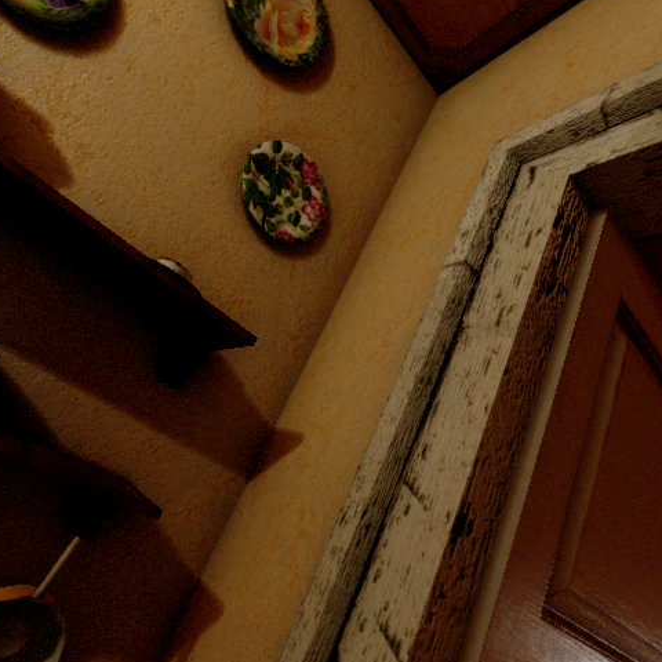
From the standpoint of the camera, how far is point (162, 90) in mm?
1160

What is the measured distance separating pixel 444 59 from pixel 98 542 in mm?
1934

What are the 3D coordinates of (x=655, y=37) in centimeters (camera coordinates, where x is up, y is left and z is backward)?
(64, -71, -110)

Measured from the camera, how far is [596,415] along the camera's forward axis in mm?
974

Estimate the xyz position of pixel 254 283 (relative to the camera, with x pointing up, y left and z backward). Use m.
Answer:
(0.13, 0.23, -1.27)

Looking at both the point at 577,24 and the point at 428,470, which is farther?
the point at 577,24

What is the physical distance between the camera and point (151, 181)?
112cm

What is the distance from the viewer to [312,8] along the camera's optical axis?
146cm

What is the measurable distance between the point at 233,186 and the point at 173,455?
0.76 meters

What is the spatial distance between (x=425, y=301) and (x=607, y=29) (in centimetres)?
85

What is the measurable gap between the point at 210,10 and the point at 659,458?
165 cm

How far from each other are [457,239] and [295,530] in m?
0.77

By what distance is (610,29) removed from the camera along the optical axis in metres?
1.25

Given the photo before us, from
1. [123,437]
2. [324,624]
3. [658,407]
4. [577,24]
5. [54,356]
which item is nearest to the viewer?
[324,624]

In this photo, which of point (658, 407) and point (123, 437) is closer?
point (123, 437)

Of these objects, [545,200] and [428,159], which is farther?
[428,159]

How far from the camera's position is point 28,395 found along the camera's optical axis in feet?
2.95

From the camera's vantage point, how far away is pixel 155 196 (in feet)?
3.67

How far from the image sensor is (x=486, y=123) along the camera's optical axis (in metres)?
1.44

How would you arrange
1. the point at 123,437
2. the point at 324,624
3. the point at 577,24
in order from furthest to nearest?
1. the point at 577,24
2. the point at 123,437
3. the point at 324,624

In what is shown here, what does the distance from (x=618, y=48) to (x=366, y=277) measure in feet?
2.62

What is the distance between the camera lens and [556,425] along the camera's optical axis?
85 cm

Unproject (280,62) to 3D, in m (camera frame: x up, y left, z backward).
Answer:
(0.78, 0.15, -1.34)
